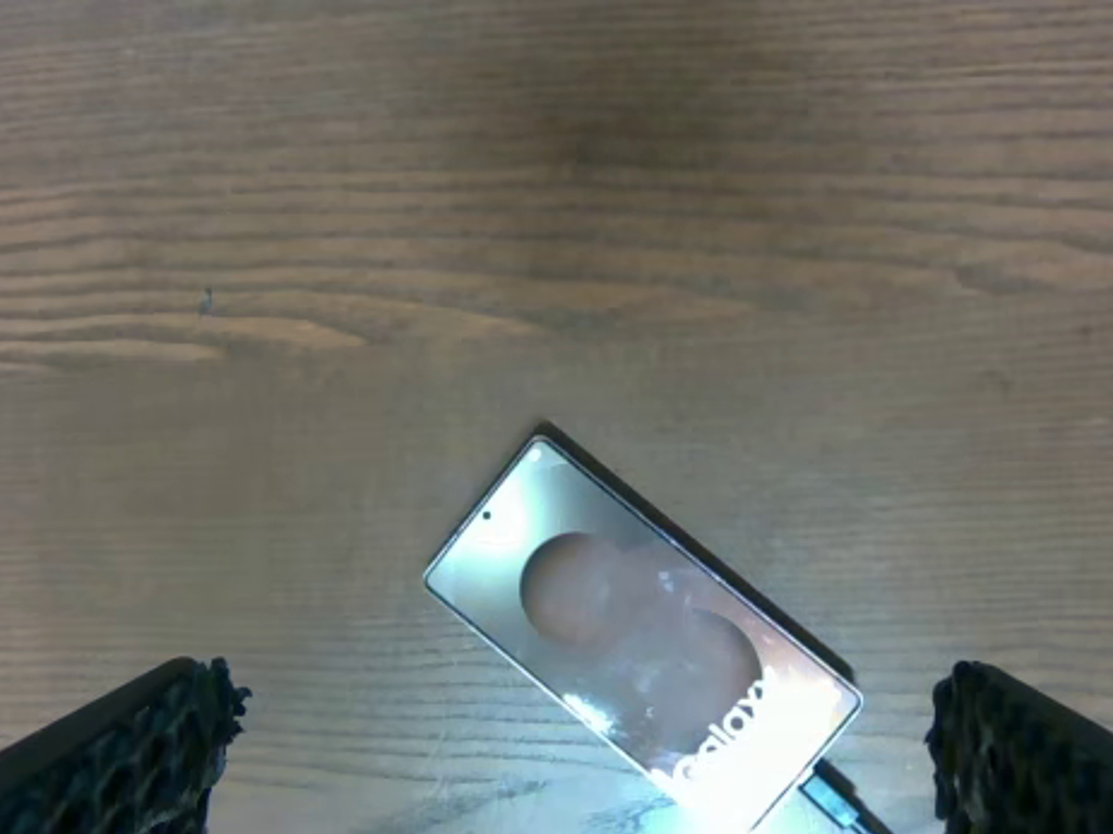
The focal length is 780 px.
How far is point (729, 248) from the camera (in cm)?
31.3
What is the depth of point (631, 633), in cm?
30.2
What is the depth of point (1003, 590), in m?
0.30
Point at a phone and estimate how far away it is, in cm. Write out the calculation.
Pixel: (664, 659)
Opposite edges: (481, 502), (807, 772)
Span in the image = √((807 - 481)² + (772 - 502)²) = 423 px
Real span ≈ 16.2 cm
Depth = focal length · real span / span in the image = 780 · 16.2 / 423 = 29.9 cm
